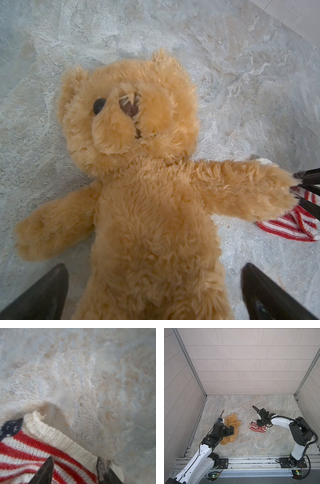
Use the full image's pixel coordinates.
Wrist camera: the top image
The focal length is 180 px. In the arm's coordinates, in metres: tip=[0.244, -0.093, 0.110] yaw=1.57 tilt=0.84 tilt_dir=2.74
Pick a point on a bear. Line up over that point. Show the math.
Bear: at (142, 171)
Going straight down, the gripper lands at: (143, 269)
Offset right in the image ≈ 0.003 m
Offset up in the image ≈ 0.059 m
Image right, in the arm's axes = (cos(yaw), sin(yaw)) = (cos(1.57), sin(1.57)) = (0.001, 1.000)
Image up, in the arm's axes = (-sin(yaw), cos(yaw)) = (-1.000, 0.001)
Move = offset right × image right + offset up × image up = 0.003 × (0.001, 1.000) + 0.059 × (-1.000, 0.001) = (-0.059, 0.003) m
Goal = tip + move = (0.244, -0.093) + (-0.059, 0.003) = (0.185, -0.090) m
Length of the move = √((-0.059)² + 0.003²) = 0.059 m
Lined up before moving (within 0.02 m)? 0.059 ≥ 0.02, so no
